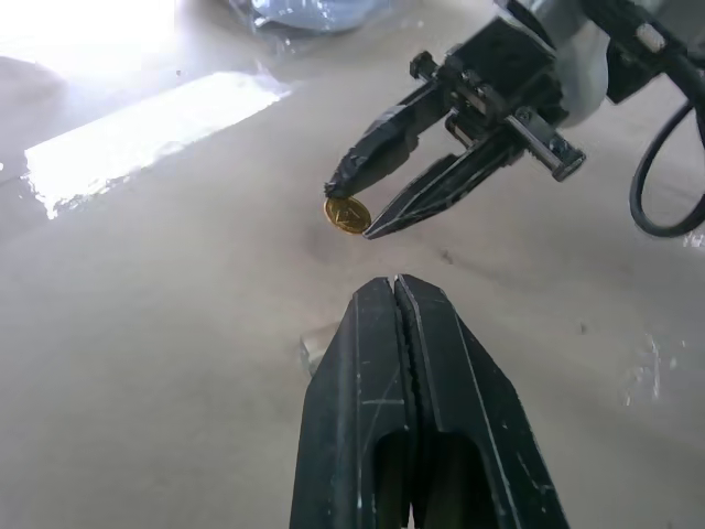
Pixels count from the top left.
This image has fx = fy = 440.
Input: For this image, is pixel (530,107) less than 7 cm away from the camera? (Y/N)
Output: N
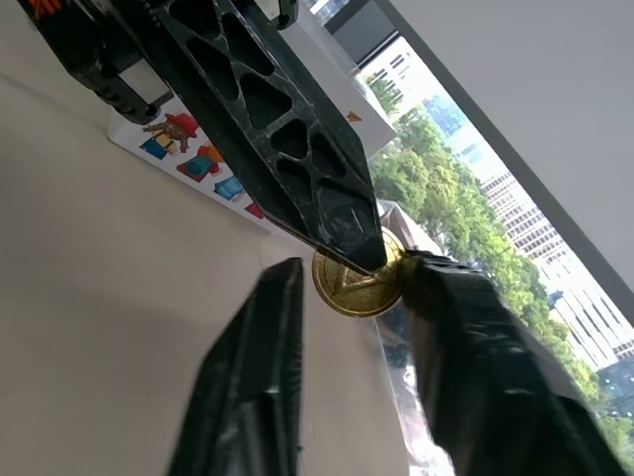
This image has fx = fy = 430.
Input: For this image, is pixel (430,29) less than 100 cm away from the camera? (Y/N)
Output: Y
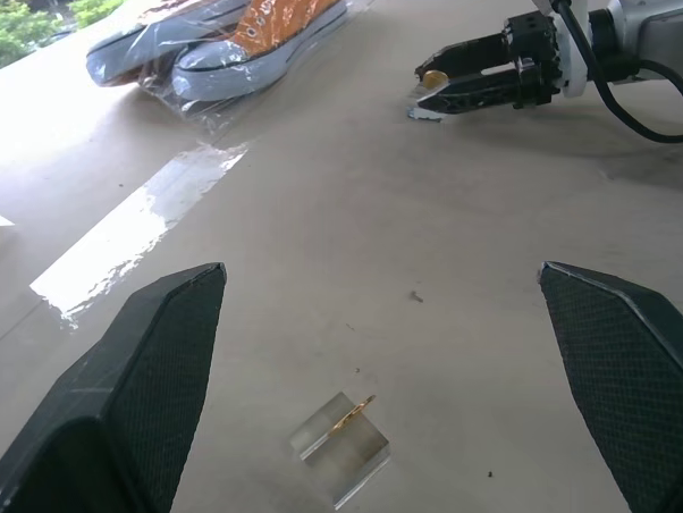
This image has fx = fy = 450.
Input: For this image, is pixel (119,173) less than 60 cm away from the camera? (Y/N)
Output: Y
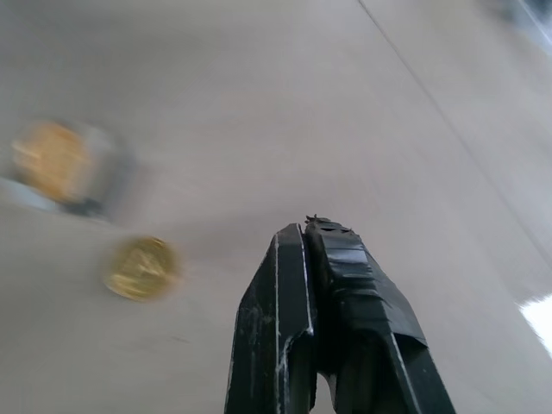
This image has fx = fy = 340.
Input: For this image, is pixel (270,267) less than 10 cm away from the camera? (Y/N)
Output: Y
